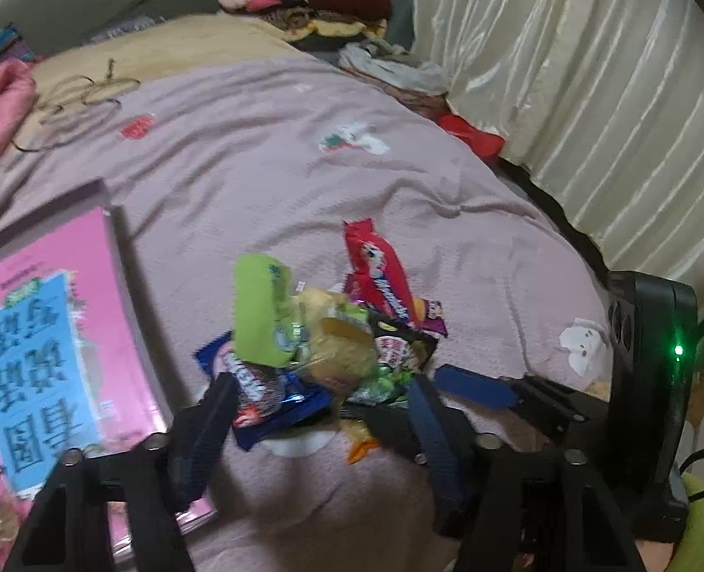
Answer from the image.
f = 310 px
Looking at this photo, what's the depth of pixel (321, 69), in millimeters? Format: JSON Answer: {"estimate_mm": 558}
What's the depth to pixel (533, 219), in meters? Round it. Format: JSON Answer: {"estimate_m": 0.39}
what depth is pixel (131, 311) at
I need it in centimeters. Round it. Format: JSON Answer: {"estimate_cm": 18}
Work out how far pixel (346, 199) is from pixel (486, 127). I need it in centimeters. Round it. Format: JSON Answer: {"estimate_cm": 138}
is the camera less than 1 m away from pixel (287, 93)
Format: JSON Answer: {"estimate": true}
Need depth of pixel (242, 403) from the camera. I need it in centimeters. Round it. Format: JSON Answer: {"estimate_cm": 16}
